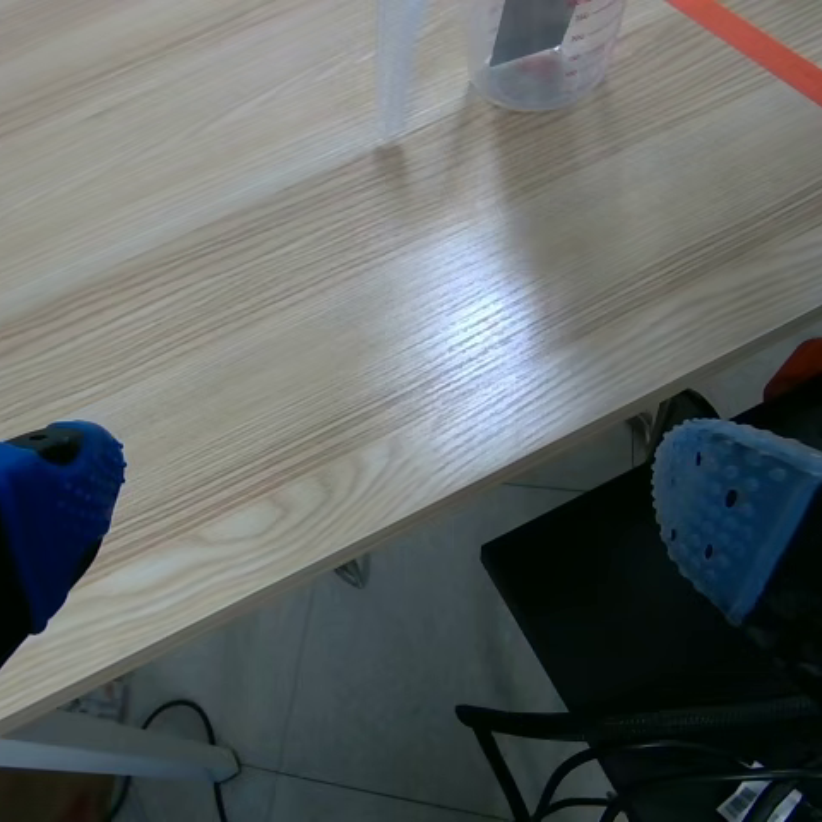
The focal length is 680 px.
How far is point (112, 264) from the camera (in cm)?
36.4
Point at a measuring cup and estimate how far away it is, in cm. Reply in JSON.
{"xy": [538, 52], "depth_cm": 32.6}
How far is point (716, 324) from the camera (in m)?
0.286
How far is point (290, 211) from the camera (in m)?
0.361
